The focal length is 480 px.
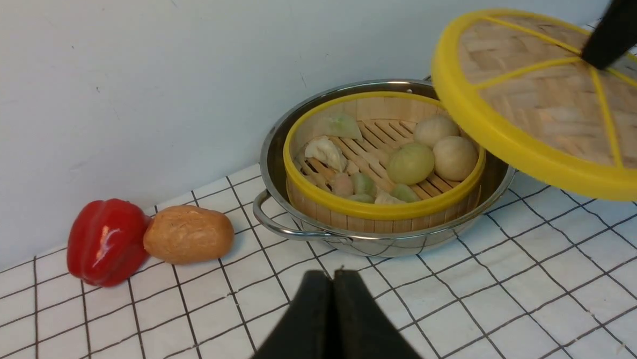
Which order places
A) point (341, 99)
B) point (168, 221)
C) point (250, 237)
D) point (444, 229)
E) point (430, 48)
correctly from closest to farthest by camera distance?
point (444, 229) < point (168, 221) < point (250, 237) < point (341, 99) < point (430, 48)

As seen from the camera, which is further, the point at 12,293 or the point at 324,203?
the point at 12,293

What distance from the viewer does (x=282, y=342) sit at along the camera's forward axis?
0.082 metres

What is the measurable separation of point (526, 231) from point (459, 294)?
113 millimetres

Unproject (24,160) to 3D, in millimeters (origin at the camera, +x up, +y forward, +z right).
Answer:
(19, 492, -295)

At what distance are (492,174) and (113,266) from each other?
1.286 feet

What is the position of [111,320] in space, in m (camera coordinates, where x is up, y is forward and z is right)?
(-0.138, 0.477, -0.203)

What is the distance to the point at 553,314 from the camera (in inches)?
17.14

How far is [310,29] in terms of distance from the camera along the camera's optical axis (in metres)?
0.569

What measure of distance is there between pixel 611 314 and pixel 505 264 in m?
0.097

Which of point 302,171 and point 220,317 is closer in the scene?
point 220,317

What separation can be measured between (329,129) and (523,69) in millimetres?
263

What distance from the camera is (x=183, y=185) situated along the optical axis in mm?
601

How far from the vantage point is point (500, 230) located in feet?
1.691

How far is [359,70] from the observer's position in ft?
2.101

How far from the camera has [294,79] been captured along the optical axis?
0.597 metres

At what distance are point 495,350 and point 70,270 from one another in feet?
1.343

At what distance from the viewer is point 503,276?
47.1cm

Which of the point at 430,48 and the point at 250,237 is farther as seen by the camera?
the point at 430,48

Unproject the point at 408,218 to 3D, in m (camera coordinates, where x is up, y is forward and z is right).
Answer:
(-0.036, 0.447, 0.083)

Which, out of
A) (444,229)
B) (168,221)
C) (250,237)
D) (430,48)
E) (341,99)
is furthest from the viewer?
(430,48)

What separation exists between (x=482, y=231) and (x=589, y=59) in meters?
0.211

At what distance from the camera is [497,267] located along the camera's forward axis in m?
0.480
